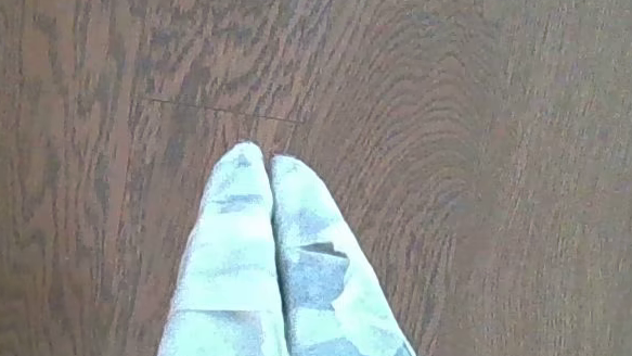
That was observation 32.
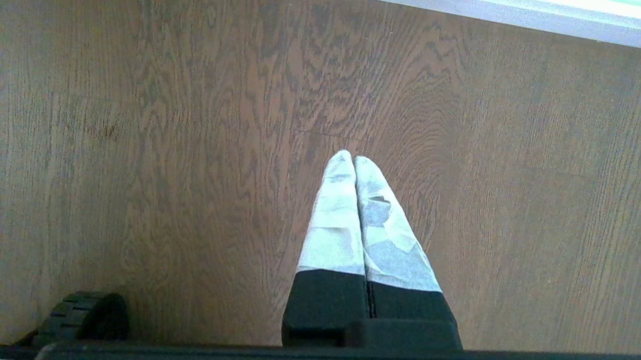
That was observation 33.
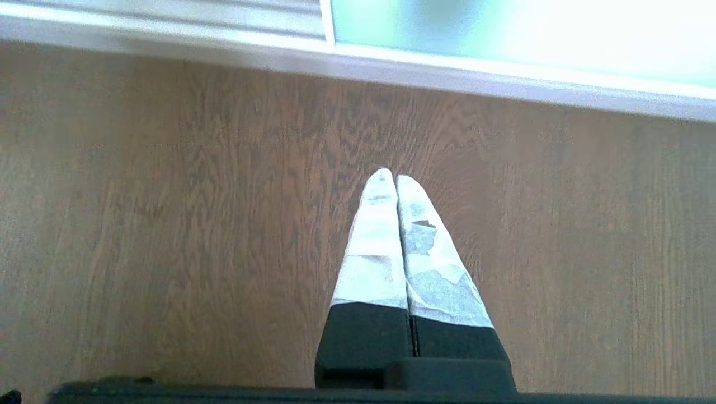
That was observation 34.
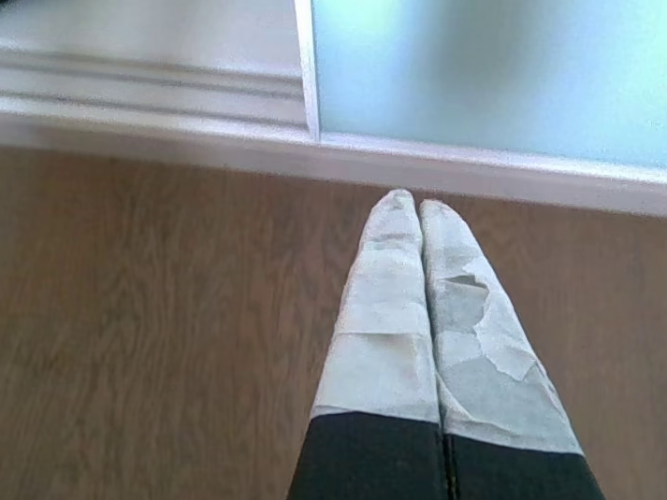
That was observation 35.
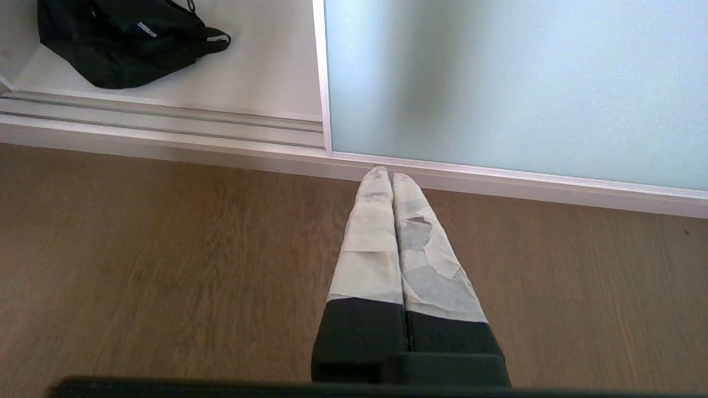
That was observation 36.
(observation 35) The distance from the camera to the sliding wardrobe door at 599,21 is 0.485 metres.
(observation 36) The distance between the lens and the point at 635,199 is 0.748 metres.
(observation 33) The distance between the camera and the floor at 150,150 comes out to 0.526 metres.
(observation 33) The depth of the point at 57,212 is 0.536 metres.
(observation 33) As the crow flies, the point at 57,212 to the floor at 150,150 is 0.193 metres.
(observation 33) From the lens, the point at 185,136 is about 0.524 metres away.
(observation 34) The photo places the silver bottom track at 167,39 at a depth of 0.584 metres.
